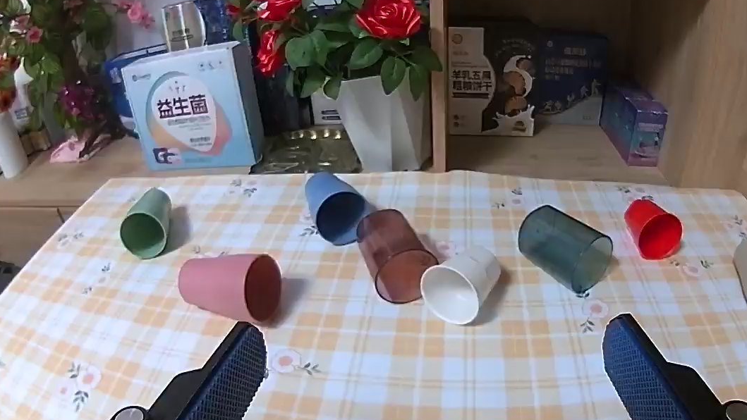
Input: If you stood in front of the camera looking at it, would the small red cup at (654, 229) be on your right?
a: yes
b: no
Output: b: no
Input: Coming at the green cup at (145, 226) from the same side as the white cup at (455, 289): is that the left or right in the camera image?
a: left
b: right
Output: b: right
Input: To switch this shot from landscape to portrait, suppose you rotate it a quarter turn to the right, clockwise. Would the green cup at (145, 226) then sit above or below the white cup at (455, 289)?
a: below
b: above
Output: b: above
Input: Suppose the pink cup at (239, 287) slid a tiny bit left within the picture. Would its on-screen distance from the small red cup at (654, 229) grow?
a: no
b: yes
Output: b: yes
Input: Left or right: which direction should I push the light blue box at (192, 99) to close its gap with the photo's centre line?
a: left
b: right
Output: b: right
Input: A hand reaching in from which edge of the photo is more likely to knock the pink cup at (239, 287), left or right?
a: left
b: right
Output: a: left
